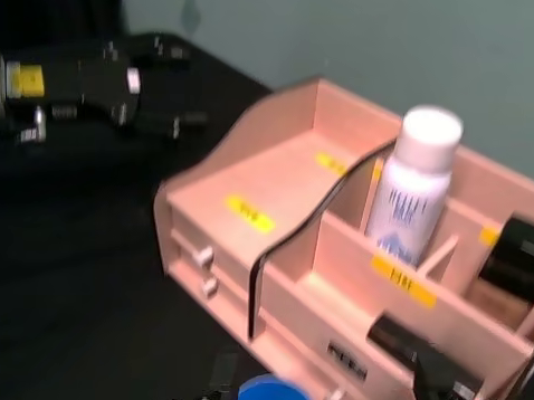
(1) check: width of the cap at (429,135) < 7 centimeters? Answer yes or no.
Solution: yes
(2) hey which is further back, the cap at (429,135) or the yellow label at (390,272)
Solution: the yellow label
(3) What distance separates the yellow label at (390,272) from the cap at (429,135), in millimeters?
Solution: 93 millimeters
